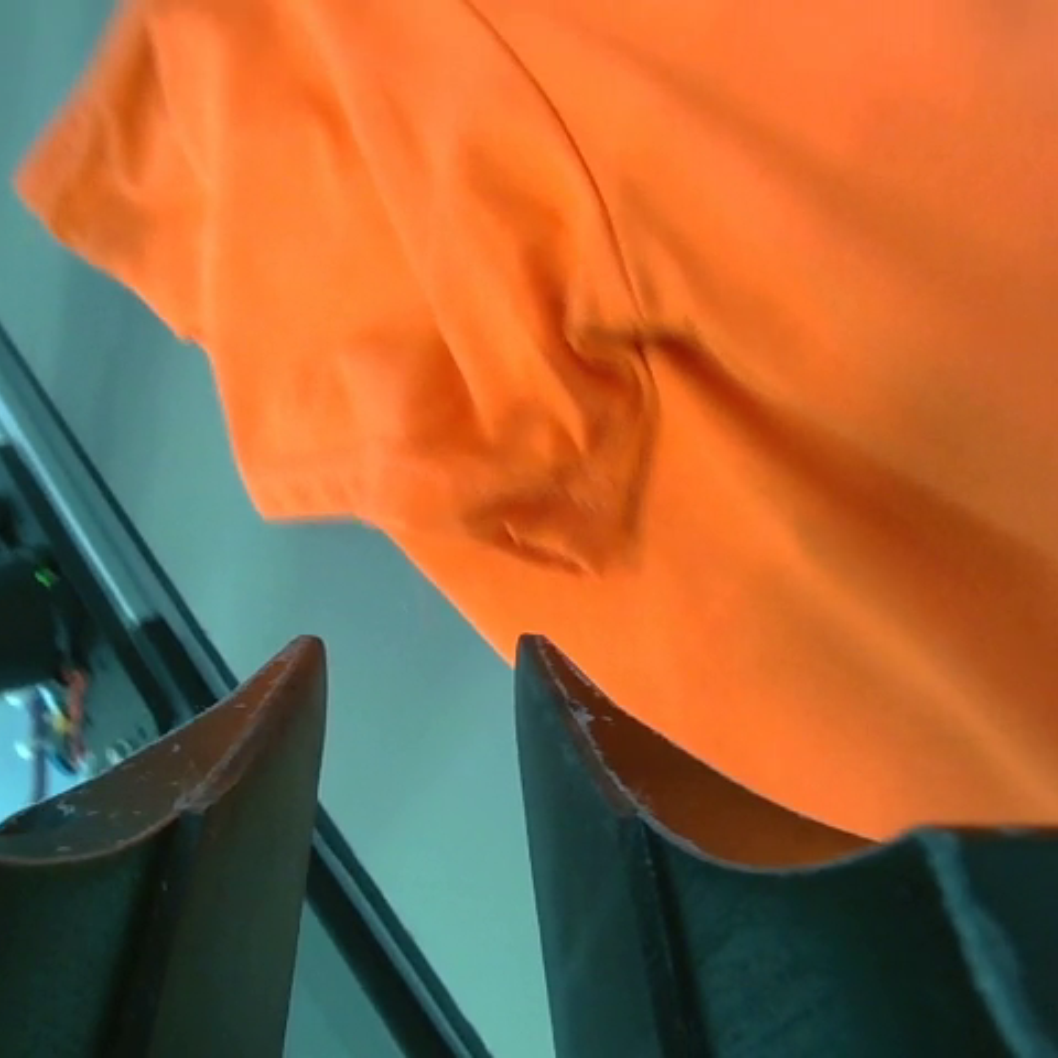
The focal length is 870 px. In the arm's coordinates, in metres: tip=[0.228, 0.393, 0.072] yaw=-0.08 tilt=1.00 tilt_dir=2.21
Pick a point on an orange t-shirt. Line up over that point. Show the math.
Orange t-shirt: pixel (728, 331)
Spot straight below the gripper: (600, 599)
Gap right in the image ≈ 0.031 m
Gap up in the image ≈ 0.055 m
Image right, in the arm's axes = (cos(yaw), sin(yaw)) = (cos(-0.08), sin(-0.08)) = (0.997, -0.080)
Image up, in the arm's axes = (-sin(yaw), cos(yaw)) = (0.080, 0.997)
Move = gap right × image right + gap up × image up = 0.031 × (0.997, -0.080) + 0.055 × (0.080, 0.997) = (0.035, 0.052) m
Goal = tip + move = (0.228, 0.393) + (0.035, 0.052) = (0.263, 0.445) m
Length of the move = √(0.035² + 0.052²) = 0.063 m
Already lined up (within 0.02 m)? 0.063 ≥ 0.02, so no
